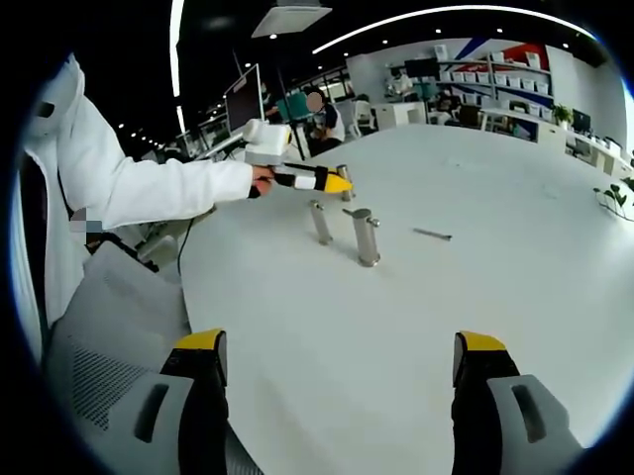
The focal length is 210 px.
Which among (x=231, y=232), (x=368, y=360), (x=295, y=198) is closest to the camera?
(x=368, y=360)

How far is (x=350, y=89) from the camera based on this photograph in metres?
4.32

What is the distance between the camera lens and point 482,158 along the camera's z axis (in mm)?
413

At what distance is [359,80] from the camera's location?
4137 mm

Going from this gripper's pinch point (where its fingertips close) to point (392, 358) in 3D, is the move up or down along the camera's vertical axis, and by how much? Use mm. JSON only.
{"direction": "down", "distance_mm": 32}

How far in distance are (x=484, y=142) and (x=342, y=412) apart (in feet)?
2.77

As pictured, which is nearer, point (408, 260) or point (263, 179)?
point (408, 260)

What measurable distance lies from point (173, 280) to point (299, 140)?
1.90m

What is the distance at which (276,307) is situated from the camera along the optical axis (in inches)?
8.67

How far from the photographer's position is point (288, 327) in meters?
0.20

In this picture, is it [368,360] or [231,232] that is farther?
[231,232]

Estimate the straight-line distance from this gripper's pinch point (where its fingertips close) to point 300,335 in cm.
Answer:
7.2

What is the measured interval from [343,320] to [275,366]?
0.08 metres

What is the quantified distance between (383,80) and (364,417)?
5784mm

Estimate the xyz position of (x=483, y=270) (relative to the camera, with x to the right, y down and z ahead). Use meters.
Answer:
(0.167, 0.030, 0.181)

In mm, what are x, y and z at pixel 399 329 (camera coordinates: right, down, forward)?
(61, 75, 165)

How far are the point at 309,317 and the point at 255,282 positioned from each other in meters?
0.10

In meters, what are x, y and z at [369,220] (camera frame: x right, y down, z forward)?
(0.038, -0.022, 0.200)

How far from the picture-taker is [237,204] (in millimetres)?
536

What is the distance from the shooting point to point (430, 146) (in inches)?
21.73

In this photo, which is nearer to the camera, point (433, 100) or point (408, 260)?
point (408, 260)

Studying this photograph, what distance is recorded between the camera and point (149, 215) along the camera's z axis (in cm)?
23.5

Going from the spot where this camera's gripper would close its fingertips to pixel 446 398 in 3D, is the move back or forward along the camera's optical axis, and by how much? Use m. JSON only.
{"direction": "back", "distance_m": 0.022}

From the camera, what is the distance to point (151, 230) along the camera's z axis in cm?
304.2

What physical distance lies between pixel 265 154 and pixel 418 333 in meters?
0.31

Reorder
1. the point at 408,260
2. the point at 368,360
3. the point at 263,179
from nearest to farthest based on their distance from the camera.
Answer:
the point at 368,360 < the point at 408,260 < the point at 263,179

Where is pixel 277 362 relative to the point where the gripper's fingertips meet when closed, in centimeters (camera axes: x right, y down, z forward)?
(-5.1, 4.8, 4.0)
